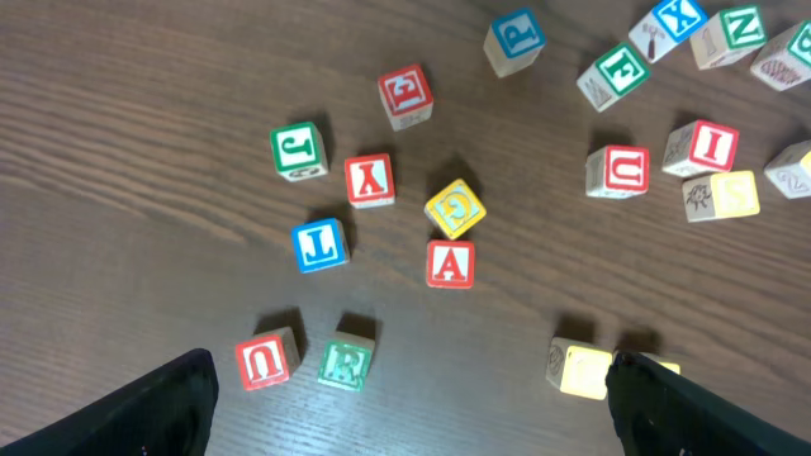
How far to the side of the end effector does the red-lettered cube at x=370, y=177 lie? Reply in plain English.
Roughly 2.5 cm left for the red-lettered cube at x=370, y=177.
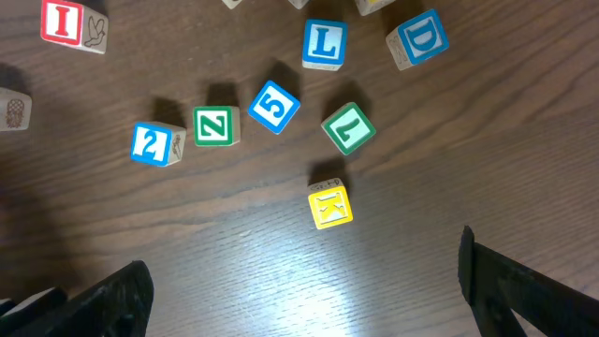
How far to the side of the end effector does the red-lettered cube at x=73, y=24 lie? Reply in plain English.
Roughly 16.5 cm left for the red-lettered cube at x=73, y=24.
